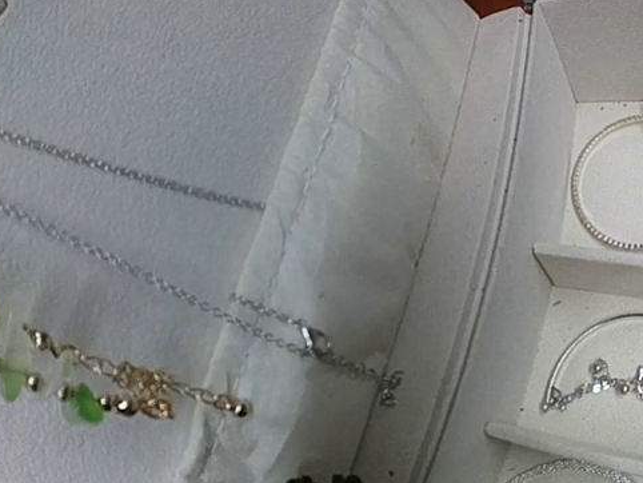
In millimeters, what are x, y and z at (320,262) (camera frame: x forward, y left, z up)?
(107, 0, -5)

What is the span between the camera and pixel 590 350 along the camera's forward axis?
136 millimetres

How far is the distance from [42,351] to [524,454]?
147 millimetres

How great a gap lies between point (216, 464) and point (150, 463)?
0.051ft

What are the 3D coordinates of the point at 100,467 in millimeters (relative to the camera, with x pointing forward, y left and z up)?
(82, 47, -48)

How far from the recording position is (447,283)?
11.8 cm

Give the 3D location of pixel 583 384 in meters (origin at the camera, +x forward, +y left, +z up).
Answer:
(0.131, -0.088, -0.047)

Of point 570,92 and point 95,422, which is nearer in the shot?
point 95,422

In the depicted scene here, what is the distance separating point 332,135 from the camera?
11.2 cm

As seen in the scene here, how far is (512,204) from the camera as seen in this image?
121 mm

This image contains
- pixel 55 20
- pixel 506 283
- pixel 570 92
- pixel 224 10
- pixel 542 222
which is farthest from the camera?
pixel 570 92

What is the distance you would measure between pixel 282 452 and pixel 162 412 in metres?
0.03

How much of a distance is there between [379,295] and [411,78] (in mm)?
64

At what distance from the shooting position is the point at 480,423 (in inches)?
4.65

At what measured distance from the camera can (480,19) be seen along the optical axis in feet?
0.49

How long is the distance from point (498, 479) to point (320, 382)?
0.273 ft

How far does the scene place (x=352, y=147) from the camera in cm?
11.4

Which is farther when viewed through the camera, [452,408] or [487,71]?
[487,71]

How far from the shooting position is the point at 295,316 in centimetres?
10.3

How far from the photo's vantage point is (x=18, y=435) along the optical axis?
72mm

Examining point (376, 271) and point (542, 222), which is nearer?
point (376, 271)

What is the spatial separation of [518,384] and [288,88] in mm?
115

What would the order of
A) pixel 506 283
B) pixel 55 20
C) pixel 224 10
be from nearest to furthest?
pixel 55 20
pixel 224 10
pixel 506 283
